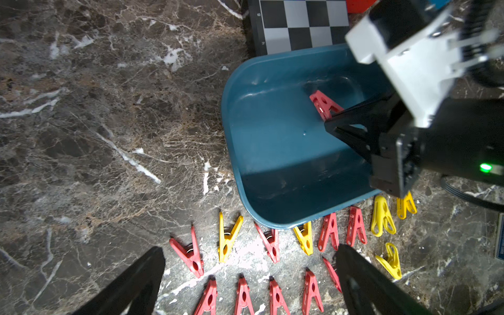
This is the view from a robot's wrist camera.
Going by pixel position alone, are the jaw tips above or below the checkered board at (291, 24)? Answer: The jaw tips appear below the checkered board at (291, 24) in the 2D image.
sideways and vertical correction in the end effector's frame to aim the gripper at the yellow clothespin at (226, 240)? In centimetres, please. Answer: The gripper should go 2.6 centimetres left and 10.1 centimetres down.
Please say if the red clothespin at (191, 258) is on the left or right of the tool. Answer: Confirmed: left.
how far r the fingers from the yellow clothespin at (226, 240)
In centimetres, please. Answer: Roughly 13.7 centimetres.
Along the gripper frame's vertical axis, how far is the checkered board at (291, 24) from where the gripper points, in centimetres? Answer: The gripper's vertical error to the checkered board at (291, 24), expressed in its own frame, is 12.3 centimetres up.
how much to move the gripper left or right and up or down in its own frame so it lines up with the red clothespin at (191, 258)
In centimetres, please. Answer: The sideways and vertical offset from the gripper's axis to the red clothespin at (191, 258) is 6.6 centimetres left and 11.1 centimetres down.
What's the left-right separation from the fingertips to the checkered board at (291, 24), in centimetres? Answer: My estimate is 5.6 centimetres right.
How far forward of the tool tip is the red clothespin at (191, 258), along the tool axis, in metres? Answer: 0.072 metres forward.
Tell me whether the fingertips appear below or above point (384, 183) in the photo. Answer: In the photo, the fingertips are below point (384, 183).
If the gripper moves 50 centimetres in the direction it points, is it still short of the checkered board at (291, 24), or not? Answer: No
